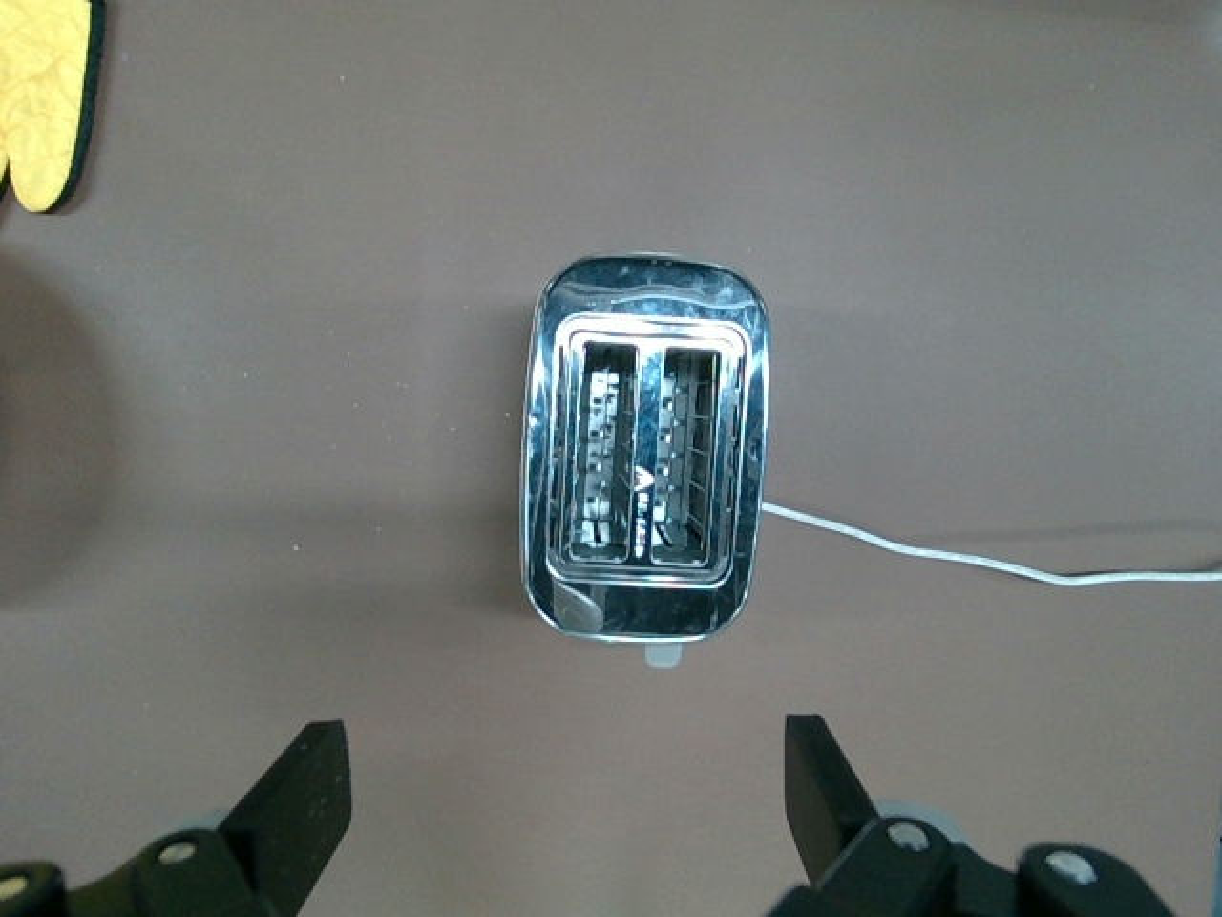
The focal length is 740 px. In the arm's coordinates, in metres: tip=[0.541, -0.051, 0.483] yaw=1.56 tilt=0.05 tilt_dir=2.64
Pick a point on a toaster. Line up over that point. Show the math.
Toaster: at (650, 469)
Spot straight below the gripper: (583, 514)
Gap right in the image ≈ 0.045 m
Gap up in the image ≈ 0.032 m
Image right, in the arm's axes = (cos(yaw), sin(yaw)) = (cos(1.56), sin(1.56)) = (0.011, 1.000)
Image up, in the arm's axes = (-sin(yaw), cos(yaw)) = (-1.000, 0.011)
Move = gap right · image right + gap up · image up = 0.045 · (0.011, 1.000) + 0.032 · (-1.000, 0.011) = (-0.032, 0.045) m
Goal = tip + move = (0.541, -0.051) + (-0.032, 0.045) = (0.509, -0.006) m
Length of the move = √((-0.032)² + 0.045²) = 0.055 m
Lined up before the move (within 0.02 m)? 0.055 ≥ 0.02, so no
